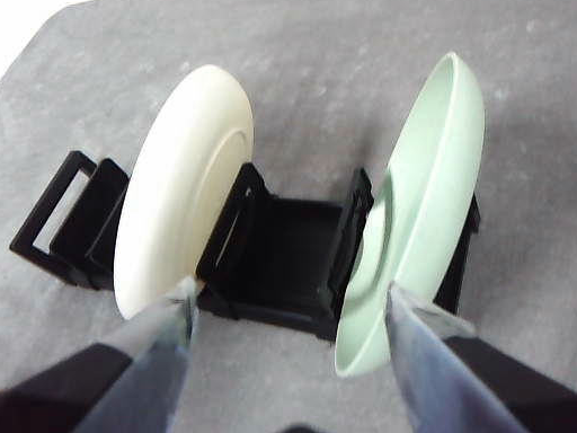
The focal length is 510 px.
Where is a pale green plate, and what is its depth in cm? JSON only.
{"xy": [419, 211], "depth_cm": 21.5}
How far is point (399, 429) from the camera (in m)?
0.33
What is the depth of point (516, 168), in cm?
40.2
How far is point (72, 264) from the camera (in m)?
0.48
